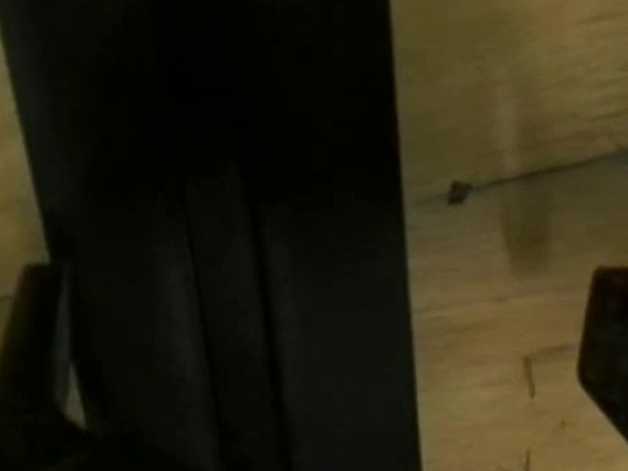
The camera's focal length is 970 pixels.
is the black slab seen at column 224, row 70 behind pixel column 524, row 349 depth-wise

nope

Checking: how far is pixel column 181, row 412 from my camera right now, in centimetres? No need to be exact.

18 centimetres

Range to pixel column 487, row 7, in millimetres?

174 millimetres

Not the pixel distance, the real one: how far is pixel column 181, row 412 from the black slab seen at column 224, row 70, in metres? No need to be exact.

0.06 metres

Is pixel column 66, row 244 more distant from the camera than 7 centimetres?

yep

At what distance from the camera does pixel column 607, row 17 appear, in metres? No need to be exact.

0.18 metres

